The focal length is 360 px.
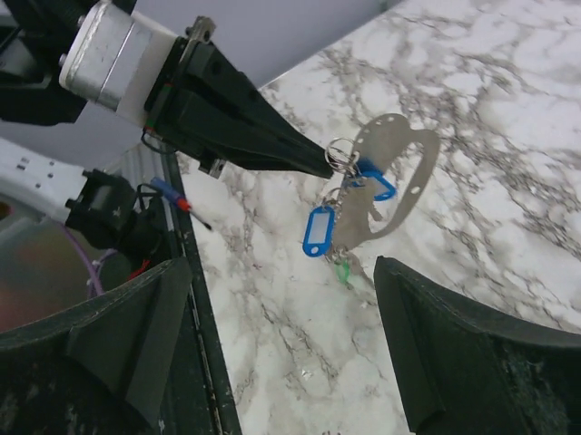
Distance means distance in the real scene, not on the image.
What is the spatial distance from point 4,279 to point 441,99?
84.3cm

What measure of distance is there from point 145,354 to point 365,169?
19.7cm

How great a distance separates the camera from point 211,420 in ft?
1.272

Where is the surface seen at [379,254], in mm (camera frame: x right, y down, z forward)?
(101, 40, 413)

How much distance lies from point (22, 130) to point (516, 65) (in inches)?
32.71

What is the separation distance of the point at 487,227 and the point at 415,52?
34.4cm

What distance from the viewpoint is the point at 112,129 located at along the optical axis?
0.713 meters

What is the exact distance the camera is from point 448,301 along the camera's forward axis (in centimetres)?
9.2

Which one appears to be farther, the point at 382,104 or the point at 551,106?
the point at 382,104

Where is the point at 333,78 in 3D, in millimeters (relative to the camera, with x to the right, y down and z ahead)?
(71, -249, 622)

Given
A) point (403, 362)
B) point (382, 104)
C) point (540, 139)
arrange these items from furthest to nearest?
point (382, 104), point (540, 139), point (403, 362)

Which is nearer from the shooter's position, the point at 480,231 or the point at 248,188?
the point at 480,231

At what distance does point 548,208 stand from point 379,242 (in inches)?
6.98

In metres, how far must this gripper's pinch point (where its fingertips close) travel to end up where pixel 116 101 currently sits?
0.105

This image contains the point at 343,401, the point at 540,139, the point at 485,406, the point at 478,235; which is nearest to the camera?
the point at 485,406

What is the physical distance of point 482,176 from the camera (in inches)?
16.36

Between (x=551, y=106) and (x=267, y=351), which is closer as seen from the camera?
(x=267, y=351)

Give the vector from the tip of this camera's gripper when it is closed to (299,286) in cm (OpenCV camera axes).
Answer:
(1.3, 6.1, 28.3)

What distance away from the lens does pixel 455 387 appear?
0.246ft

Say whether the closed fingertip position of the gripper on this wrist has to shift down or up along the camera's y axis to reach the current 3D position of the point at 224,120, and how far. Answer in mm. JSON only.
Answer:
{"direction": "up", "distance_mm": 82}

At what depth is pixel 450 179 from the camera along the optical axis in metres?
0.429

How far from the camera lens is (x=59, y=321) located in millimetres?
84

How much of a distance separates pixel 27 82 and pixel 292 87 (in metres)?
0.461

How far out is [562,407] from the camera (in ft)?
0.163

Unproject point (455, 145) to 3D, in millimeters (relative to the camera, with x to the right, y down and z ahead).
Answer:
(207, -96, 453)

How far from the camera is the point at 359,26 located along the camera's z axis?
2.381 ft

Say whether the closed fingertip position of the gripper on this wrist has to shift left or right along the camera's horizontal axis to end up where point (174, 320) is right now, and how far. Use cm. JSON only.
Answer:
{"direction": "left", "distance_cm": 3.8}
